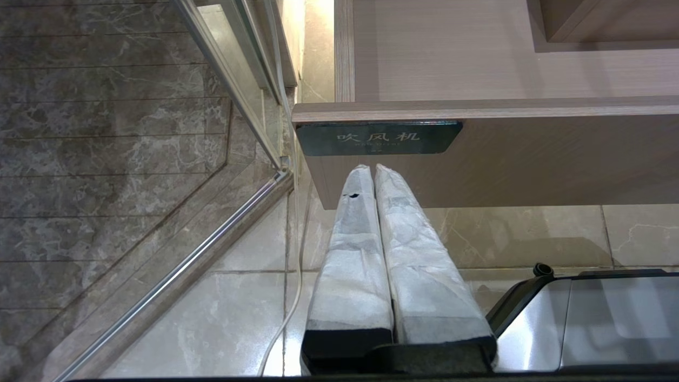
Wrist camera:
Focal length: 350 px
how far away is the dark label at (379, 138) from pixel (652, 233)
I'd say 0.644 metres.

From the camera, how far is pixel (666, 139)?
Estimated at 0.233 metres.

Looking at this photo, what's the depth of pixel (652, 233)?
Around 0.598 metres.

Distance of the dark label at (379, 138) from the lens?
Around 0.220 metres.

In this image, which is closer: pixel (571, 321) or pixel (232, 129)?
pixel (571, 321)

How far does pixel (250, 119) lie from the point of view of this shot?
Looks like 0.415 metres.

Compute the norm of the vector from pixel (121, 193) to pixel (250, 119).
roughly 0.335 metres

